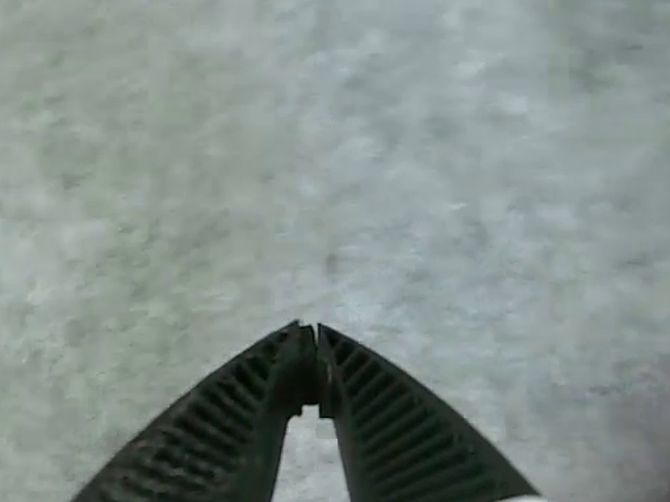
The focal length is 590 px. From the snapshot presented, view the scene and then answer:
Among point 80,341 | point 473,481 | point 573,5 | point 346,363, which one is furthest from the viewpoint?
point 80,341

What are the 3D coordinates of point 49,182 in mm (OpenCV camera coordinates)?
(-124, -30, 263)

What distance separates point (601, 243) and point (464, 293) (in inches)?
2.23

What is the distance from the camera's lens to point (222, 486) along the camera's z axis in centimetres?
8.7

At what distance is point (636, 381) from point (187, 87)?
220 mm

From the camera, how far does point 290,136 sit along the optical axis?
0.789ft

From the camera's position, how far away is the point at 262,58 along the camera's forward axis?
23.5 centimetres

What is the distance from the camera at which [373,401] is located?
10.8cm

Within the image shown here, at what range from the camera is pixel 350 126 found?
0.775 feet

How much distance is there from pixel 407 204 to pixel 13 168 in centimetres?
17.3

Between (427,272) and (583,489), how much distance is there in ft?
0.39

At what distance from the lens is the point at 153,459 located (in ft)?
0.30

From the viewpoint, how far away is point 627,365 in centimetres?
24.4

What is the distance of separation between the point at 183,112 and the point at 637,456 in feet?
0.78

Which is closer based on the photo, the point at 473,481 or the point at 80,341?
the point at 473,481

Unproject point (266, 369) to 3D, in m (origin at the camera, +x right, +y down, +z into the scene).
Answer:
(-0.014, 0.023, 0.117)

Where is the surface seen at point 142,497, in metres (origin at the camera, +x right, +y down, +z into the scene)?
(-0.026, 0.034, 0.083)

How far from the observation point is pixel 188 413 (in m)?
0.10

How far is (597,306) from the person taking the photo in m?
0.24

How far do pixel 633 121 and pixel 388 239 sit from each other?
10.3 cm

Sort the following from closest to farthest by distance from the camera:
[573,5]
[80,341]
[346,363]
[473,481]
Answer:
[473,481] < [346,363] < [573,5] < [80,341]

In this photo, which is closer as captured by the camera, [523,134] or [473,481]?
[473,481]

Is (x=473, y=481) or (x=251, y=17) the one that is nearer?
(x=473, y=481)
